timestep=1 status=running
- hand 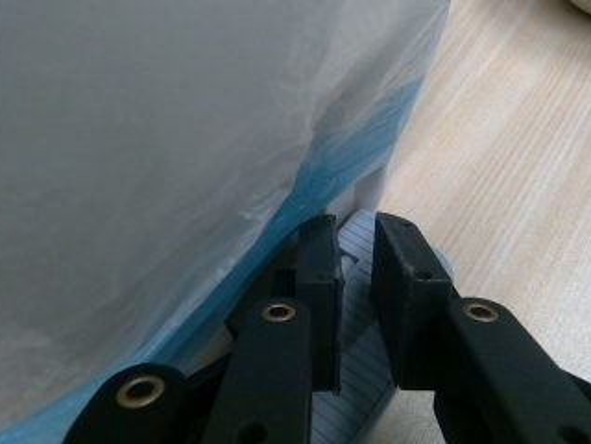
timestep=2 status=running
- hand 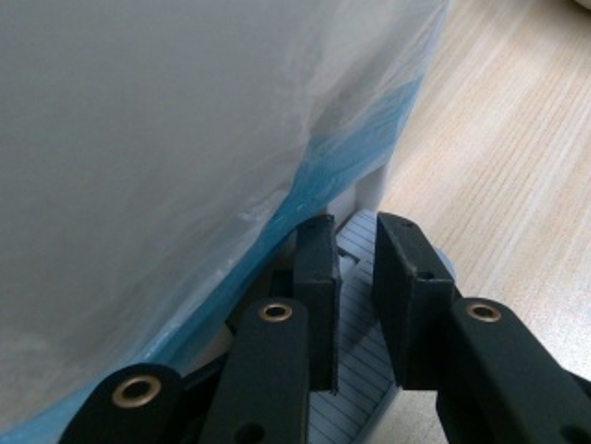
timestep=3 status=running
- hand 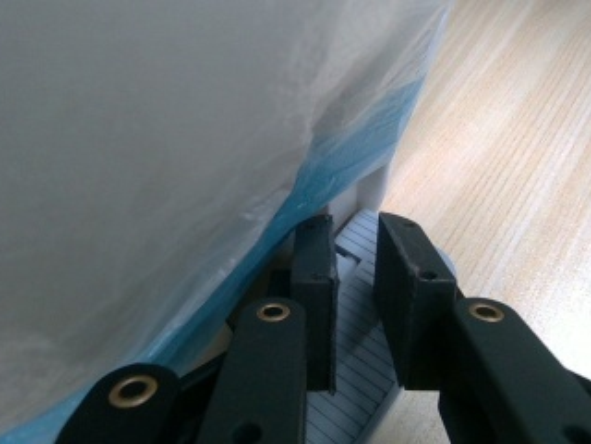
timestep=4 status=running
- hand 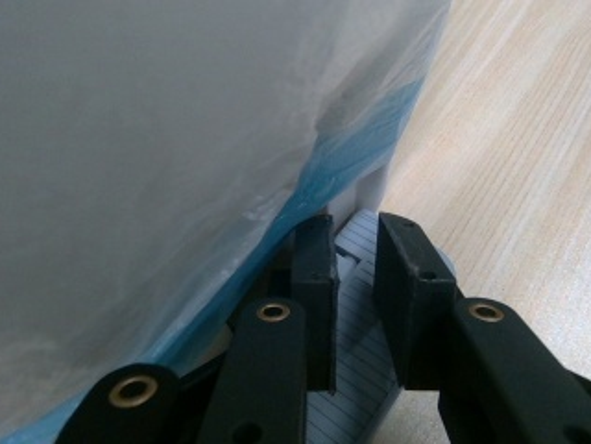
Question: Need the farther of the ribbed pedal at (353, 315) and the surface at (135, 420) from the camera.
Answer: The ribbed pedal at (353, 315).

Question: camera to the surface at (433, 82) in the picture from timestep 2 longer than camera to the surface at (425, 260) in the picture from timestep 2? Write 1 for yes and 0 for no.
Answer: 1

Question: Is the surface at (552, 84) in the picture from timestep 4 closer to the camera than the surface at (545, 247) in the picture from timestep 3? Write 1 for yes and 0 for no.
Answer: 0

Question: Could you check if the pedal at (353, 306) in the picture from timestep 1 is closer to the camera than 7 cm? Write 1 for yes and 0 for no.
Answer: 0

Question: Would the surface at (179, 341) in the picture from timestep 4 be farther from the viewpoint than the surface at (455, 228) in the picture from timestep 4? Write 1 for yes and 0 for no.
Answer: 0

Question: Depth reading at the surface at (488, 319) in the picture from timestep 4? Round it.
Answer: 6 cm.

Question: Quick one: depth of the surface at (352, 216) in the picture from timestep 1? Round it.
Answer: 12 cm.

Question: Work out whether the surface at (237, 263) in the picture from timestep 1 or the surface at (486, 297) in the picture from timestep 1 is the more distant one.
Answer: The surface at (486, 297) in the picture from timestep 1.

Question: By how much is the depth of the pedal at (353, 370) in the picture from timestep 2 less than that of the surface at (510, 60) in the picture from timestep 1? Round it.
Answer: 10 cm.

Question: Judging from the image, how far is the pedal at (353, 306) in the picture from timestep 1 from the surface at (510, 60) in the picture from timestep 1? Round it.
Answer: 16 cm.

